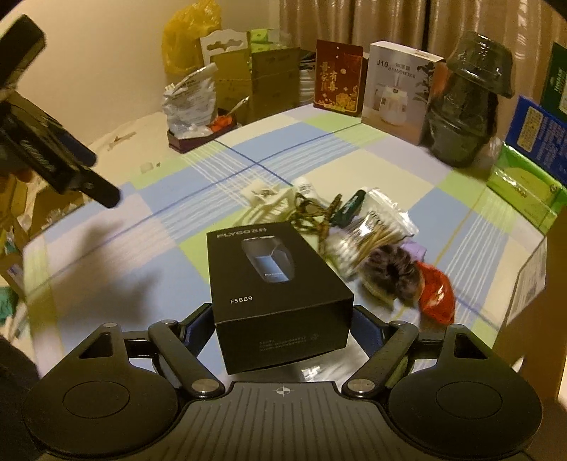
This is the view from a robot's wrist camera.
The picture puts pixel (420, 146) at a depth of 43 centimeters.
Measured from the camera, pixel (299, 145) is 42 centimeters away.
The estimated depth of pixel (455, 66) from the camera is 27 centimeters.
